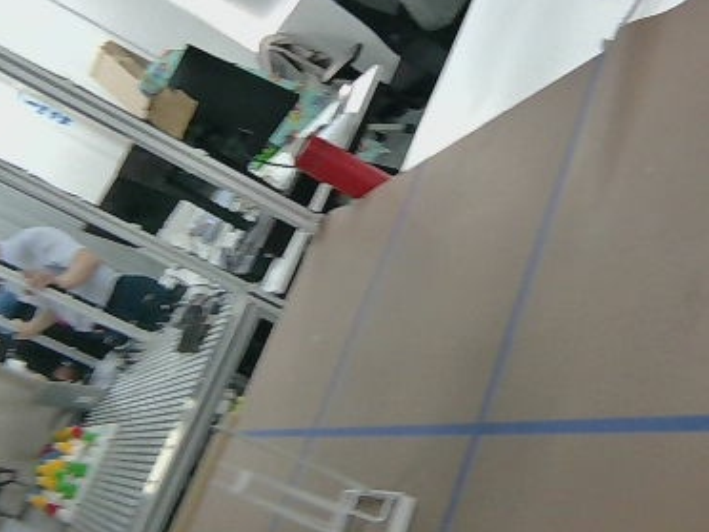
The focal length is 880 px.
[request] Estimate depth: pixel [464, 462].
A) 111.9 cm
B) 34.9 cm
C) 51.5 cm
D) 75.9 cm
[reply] D) 75.9 cm
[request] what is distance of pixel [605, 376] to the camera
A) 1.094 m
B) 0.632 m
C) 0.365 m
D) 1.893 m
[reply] B) 0.632 m
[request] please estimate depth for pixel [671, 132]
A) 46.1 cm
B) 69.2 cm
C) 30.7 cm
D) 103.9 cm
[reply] B) 69.2 cm
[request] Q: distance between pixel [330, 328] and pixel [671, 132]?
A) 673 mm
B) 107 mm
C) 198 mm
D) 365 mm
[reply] A) 673 mm
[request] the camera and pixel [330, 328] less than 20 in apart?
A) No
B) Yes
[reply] A) No
